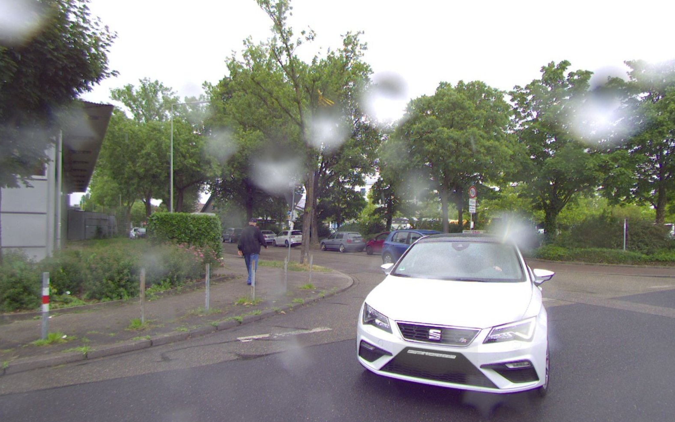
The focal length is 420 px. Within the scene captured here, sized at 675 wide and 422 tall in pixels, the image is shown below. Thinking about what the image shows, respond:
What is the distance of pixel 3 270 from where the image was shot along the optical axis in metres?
6.80

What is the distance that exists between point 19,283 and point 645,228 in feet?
80.1

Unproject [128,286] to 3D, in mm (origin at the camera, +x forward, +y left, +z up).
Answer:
(8207, 4165, -1432)

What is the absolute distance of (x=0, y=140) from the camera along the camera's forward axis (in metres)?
7.99

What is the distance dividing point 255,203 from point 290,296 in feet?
132

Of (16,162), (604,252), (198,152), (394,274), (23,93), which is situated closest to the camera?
(394,274)

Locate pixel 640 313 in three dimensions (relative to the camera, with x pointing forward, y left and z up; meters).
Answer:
(7.78, -5.38, -1.76)

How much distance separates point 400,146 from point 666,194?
58.7 ft

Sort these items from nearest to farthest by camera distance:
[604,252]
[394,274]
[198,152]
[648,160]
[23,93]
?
[394,274], [23,93], [604,252], [648,160], [198,152]

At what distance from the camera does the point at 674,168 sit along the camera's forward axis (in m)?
22.4

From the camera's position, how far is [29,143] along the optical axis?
8.28 meters

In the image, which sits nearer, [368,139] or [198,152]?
[198,152]

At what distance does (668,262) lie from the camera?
19.4 metres

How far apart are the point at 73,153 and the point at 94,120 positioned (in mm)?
8458

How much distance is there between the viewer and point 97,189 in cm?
5719

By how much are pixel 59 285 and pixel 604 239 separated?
23.1m

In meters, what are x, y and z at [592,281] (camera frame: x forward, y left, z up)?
(12.38, -7.24, -1.93)

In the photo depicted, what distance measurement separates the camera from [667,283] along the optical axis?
40.5 ft

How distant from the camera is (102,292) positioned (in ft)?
26.0

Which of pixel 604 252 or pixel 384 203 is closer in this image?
pixel 604 252

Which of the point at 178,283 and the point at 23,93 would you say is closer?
the point at 23,93

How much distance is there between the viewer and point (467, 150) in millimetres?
18698

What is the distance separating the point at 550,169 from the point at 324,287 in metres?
15.3
